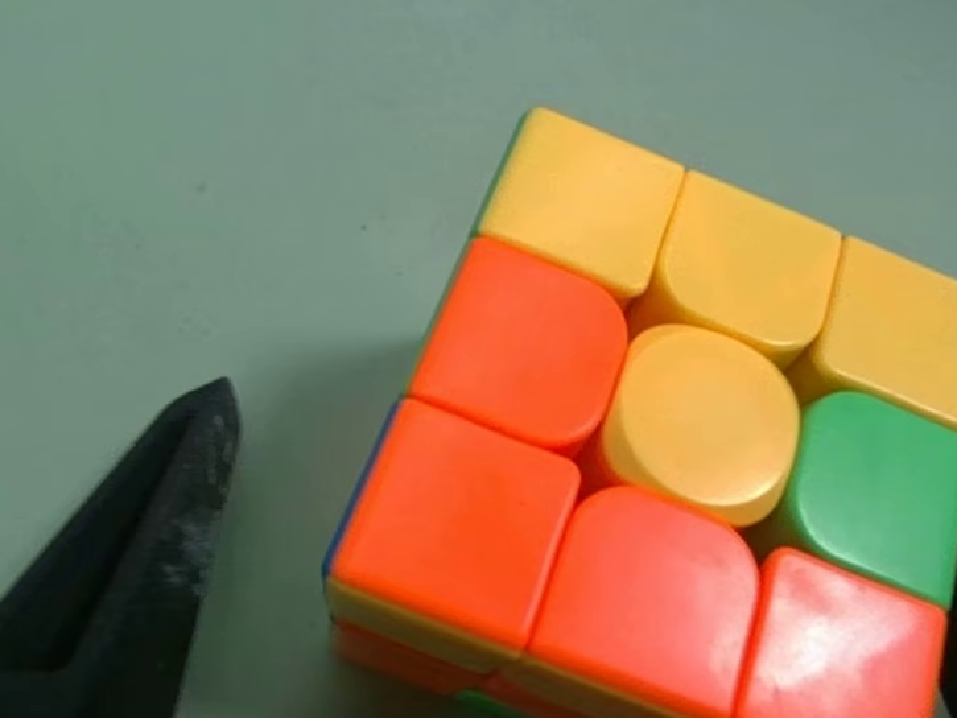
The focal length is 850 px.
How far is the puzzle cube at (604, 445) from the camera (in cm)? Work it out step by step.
Physical size ≈ 5.4 cm
Opposite edges: (414, 371), (953, 581)
Apparent size = √((953 - 414)² + (581 - 371)²) = 578 px
Depth = focal length · physical size / apparent size = 850 · 5.4 / 578 = 7.9 cm
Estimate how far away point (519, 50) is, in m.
0.164
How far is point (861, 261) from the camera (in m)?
0.089
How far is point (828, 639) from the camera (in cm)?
7.5
